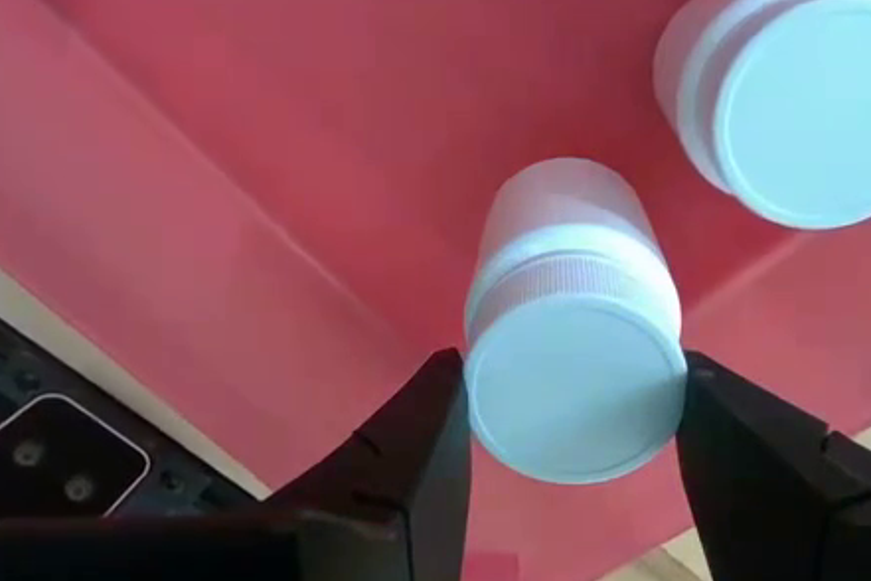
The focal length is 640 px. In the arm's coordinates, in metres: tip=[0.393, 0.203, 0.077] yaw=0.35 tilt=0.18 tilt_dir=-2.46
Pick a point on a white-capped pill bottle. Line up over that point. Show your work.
White-capped pill bottle: at (569, 332)
Going straight down, the gripper lands at: (581, 372)
Gap right in the picture ≈ -0.002 m
Gap up in the picture ≈ 0.013 m
Picture right, in the arm's axes = (cos(yaw), sin(yaw)) = (cos(0.35), sin(0.35)) = (0.939, 0.343)
Picture up, in the arm's axes = (-sin(yaw), cos(yaw)) = (-0.343, 0.939)
Move = gap right × picture right + gap up × picture up = -0.002 × (0.939, 0.343) + 0.013 × (-0.343, 0.939) = (-0.006, 0.012) m
New position = tip + move = (0.393, 0.203) + (-0.006, 0.012) = (0.387, 0.215) m
Length of the move = √((-0.006)² + 0.012²) = 0.013 m
Lined up to begin with (within 0.02 m)? 0.013 < 0.02, so yes
